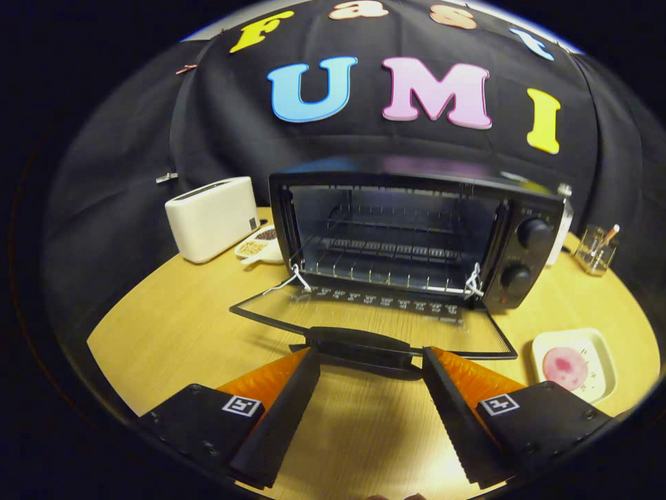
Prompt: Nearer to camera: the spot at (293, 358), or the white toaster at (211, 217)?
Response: The spot at (293, 358) is closest.

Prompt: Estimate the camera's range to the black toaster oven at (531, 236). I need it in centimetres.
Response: Somewhere near 16.7 centimetres.

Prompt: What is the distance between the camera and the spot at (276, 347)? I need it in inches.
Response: Around 9.7 inches.

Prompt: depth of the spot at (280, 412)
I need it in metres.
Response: 0.069 metres.

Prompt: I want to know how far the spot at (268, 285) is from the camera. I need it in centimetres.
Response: It's about 37.0 centimetres away.

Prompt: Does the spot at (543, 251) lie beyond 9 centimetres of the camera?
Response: yes

